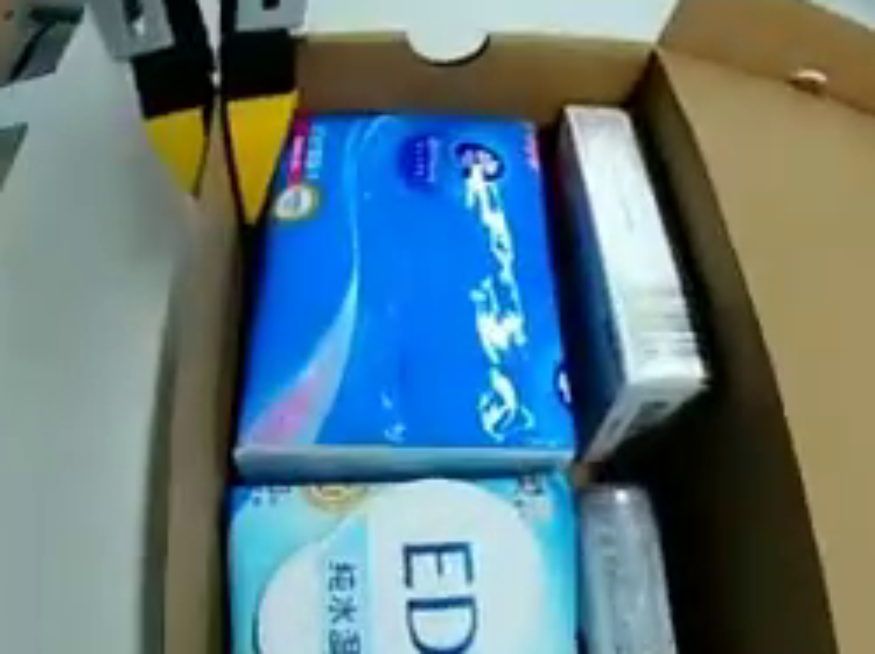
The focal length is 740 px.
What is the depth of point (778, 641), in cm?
17.5
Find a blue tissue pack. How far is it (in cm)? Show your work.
Pixel: (404, 354)
Edge pixels: (255, 299), (553, 290)
Size in pixels = sqrt((553 - 255)**2 + (299 - 290)**2) = 298 px
Actual size ~ 9.1 cm
Distance from the camera = focal length * actual size / size in pixels = 740 * 9.1 / 298 = 22.6 cm
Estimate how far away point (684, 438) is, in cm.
22.7
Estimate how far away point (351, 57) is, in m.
0.229
